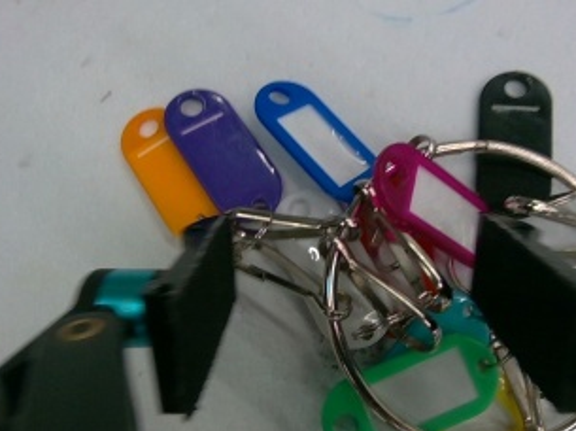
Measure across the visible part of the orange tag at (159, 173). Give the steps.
Physical span ≈ 1.5 cm
Opposite edges: (140, 184), (183, 160)
Apparent span = sqrt((183 - 140)^2 + (184 - 160)^2) = 49 px
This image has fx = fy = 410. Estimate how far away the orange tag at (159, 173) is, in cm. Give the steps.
Depth = focal length * physical span / apparent span = 410 * 1.5 / 49 = 12.6 cm
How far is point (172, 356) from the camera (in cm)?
6.3
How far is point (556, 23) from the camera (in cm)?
13.7
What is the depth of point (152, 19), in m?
0.138
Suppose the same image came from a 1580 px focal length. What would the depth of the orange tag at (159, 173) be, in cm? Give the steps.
Depth = focal length * physical span / apparent span = 1580 * 1.5 / 49 = 48.4 cm
